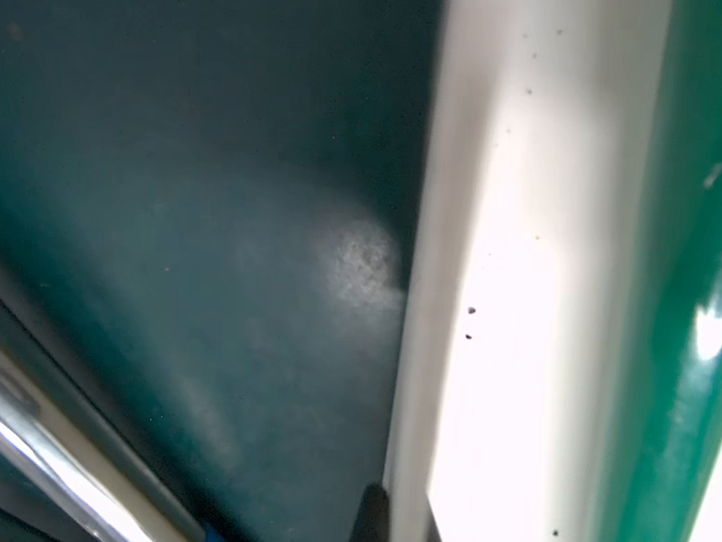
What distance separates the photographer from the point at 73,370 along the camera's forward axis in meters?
0.146

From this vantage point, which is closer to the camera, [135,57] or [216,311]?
[135,57]

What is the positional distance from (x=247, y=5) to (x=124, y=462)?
0.411 feet

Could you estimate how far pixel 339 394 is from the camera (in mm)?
139

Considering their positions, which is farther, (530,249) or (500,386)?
(500,386)

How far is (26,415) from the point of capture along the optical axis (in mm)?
126

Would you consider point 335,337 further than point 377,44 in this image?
Yes

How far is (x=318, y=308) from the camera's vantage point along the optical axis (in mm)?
124

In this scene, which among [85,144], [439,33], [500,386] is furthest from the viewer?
[500,386]

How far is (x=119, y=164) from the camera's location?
0.356 ft

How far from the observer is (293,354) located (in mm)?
133

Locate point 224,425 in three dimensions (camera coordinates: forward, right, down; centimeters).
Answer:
(15.2, -4.2, 4.5)

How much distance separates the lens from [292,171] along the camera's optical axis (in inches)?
4.13

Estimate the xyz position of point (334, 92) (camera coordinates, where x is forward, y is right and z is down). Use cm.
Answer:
(9.5, -0.5, -3.4)

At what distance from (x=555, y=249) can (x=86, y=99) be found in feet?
0.350

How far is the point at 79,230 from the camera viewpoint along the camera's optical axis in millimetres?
119

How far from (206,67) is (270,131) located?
0.017 m

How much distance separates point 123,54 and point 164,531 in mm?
133

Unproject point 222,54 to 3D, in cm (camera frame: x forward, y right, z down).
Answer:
(9.4, -2.7, -4.1)

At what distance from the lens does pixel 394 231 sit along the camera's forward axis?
11.0 centimetres

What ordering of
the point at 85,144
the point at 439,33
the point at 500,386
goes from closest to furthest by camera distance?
the point at 439,33 → the point at 85,144 → the point at 500,386

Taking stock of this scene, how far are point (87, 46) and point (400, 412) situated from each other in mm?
114

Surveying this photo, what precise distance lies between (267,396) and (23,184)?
0.080m
